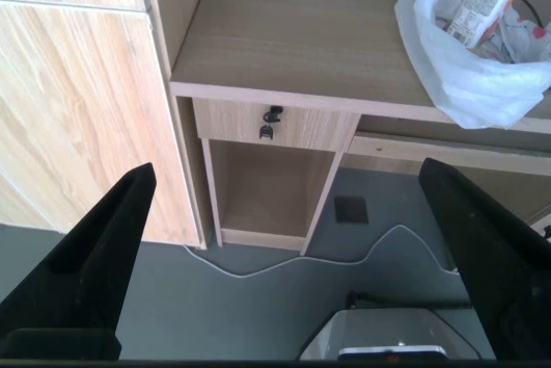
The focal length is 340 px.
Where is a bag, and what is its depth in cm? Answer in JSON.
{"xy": [486, 92], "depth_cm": 40.7}
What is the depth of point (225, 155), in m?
0.759
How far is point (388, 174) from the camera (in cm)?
109.7
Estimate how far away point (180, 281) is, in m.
0.895
